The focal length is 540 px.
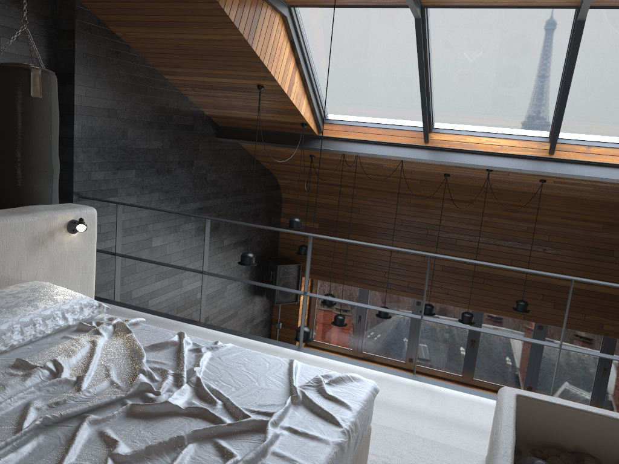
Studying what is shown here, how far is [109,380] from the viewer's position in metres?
2.13

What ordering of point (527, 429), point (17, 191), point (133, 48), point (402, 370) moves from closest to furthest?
point (527, 429) → point (17, 191) → point (133, 48) → point (402, 370)

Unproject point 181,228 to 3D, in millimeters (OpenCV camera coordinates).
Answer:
(-1565, -27, 6562)

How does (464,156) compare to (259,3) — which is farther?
(464,156)

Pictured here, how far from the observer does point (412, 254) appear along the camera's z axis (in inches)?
336

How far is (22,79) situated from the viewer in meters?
3.55

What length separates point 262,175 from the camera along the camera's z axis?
839cm

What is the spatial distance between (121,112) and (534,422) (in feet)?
14.9

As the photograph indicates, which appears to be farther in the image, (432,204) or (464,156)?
(432,204)

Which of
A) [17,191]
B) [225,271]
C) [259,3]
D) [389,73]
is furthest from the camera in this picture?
[225,271]

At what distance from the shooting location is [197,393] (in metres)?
2.11

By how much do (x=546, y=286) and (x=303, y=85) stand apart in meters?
4.70

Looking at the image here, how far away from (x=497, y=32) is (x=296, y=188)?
4642mm

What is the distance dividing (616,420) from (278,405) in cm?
149

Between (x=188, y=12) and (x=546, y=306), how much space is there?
637 centimetres

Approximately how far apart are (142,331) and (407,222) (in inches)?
248

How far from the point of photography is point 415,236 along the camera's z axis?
27.8ft

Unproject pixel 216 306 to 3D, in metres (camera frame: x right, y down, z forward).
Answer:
(-1.33, 1.07, 7.65)

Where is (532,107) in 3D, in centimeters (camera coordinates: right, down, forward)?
(227, -125, 546)

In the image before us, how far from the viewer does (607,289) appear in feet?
24.7

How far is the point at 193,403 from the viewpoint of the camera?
2.01 metres

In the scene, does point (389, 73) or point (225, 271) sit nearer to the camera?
point (389, 73)

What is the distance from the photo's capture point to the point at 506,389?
252cm
